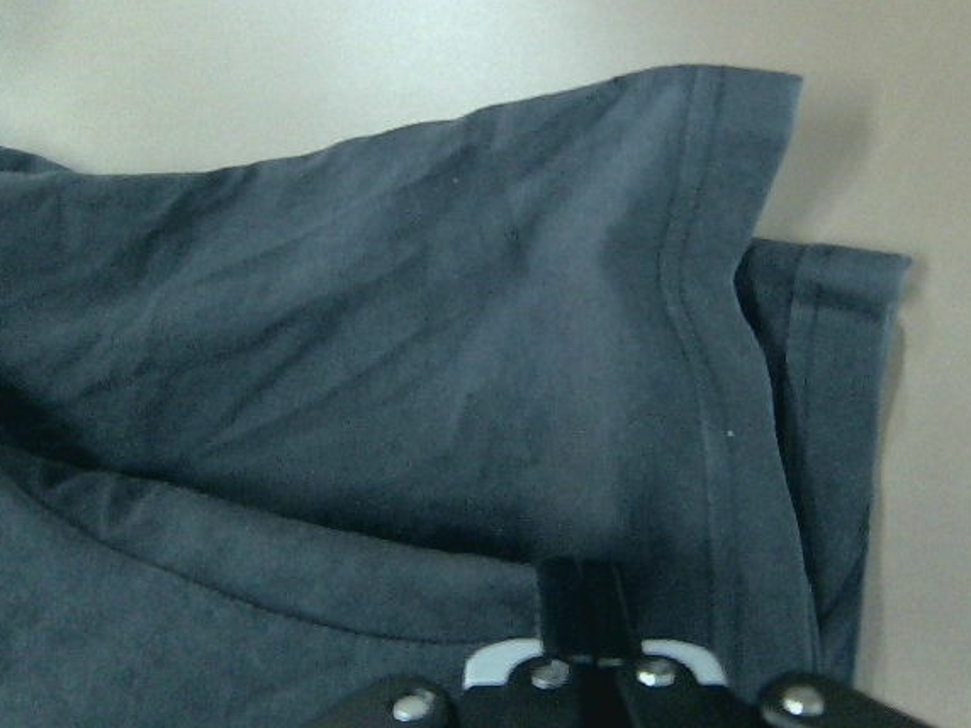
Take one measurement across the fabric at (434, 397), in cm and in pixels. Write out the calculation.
Real size ≈ 16.3 cm
Edge pixels: (418, 126), (452, 685)
Size in pixels = sqrt((452 - 418)^2 + (685 - 126)^2) = 560 px
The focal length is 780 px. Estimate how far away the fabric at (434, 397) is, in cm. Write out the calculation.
Distance from the camera = focal length * real size / size in pixels = 780 * 16.3 / 560 = 22.7 cm
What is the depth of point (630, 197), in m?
0.217
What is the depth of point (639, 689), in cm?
11.3
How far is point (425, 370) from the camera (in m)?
0.231
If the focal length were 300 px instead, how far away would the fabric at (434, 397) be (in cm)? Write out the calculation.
Distance from the camera = focal length * real size / size in pixels = 300 * 16.3 / 560 = 8.7 cm
